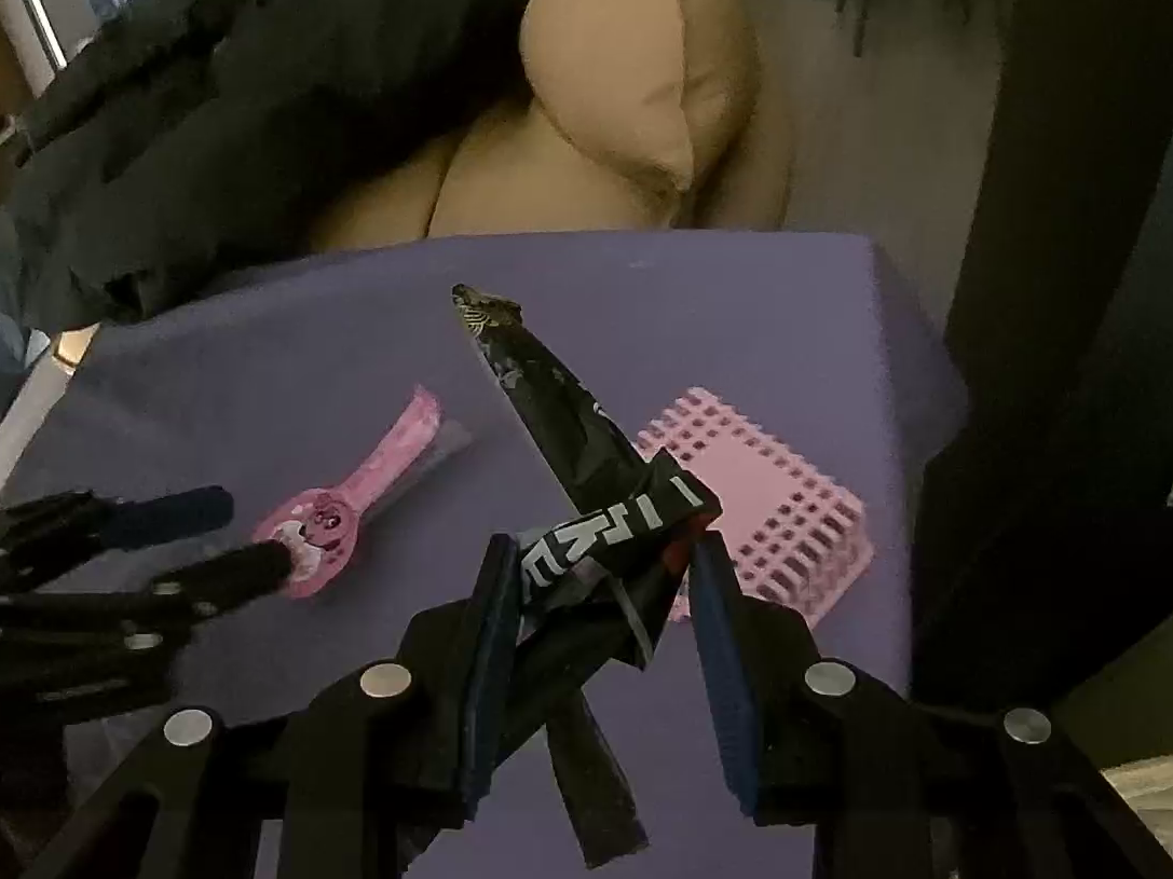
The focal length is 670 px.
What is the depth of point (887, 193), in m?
1.303
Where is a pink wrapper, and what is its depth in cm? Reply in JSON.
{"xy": [344, 517], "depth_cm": 23.5}
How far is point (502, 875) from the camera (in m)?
0.155
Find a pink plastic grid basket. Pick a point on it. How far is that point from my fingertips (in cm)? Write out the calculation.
Where the fingertips would meet: pixel (608, 573), depth ≈ 12.9 cm
Pink plastic grid basket: pixel (776, 495), depth ≈ 18.6 cm
Forward = object depth - fingertip depth = 18.6 - 12.9 = 5.7 cm
Right of the fingertips ≈ 4.9 cm
Down from the fingertips ≈ -0.6 cm
Straight-line distance = √(forward² + right² + down²) = √(5.7² + 4.9² + (-0.6)²) = 7.5 cm
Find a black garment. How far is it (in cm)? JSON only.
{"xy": [280, 74], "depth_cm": 43.8}
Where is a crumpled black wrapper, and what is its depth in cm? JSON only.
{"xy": [560, 420], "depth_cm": 14.5}
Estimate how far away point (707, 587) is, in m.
0.103
